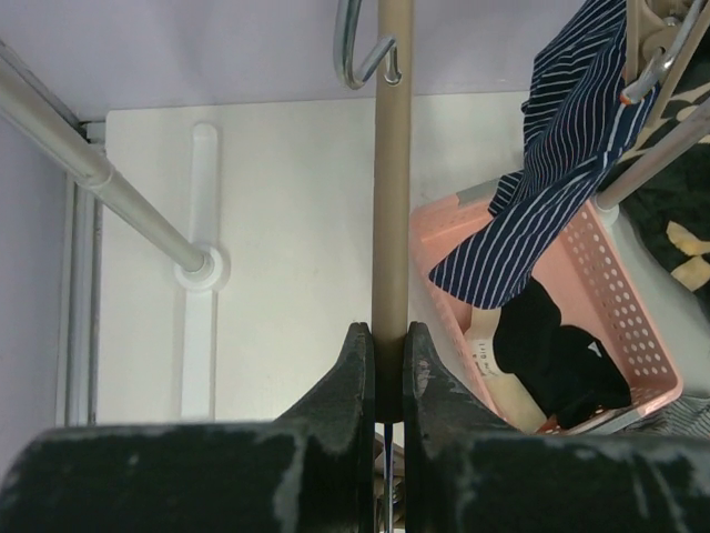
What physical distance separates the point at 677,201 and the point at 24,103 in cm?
60.0

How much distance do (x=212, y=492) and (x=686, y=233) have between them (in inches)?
25.10

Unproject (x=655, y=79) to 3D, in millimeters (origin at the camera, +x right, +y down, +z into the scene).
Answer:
(100, -63, 151)

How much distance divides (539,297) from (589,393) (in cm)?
12.0

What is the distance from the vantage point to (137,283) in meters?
0.58

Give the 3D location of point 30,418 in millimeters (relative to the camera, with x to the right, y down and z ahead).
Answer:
(-343, 161, 538)

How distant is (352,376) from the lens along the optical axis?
0.10 m

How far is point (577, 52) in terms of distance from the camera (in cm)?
27.5

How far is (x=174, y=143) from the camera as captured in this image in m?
0.63

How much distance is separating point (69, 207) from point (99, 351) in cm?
19.8

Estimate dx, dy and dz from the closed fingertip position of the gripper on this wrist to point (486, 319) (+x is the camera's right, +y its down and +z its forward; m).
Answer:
(0.142, 0.042, 0.399)

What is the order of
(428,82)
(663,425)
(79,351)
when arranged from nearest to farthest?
(663,425) < (79,351) < (428,82)

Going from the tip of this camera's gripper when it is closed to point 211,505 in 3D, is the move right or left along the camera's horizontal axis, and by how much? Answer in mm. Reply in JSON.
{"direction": "left", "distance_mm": 21}

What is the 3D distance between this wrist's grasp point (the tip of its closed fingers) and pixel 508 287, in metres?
0.18

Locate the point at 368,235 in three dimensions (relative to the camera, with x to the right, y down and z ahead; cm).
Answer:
(1.9, -3.8, 60.1)

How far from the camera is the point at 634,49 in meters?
0.16

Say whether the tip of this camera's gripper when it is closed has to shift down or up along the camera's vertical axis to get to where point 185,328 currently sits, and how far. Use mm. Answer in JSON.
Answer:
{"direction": "down", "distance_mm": 50}

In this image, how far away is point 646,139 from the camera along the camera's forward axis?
0.52 metres

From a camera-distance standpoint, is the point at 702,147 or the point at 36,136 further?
the point at 702,147

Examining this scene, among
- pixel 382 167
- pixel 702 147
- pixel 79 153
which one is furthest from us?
pixel 702 147

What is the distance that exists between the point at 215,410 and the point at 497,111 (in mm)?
525

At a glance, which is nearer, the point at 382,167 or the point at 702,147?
the point at 382,167

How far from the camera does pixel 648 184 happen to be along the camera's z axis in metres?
0.52

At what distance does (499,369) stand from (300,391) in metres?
0.23

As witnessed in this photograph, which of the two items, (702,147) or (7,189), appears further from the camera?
(7,189)

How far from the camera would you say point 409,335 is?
0.397 feet

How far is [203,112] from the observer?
63.9 cm
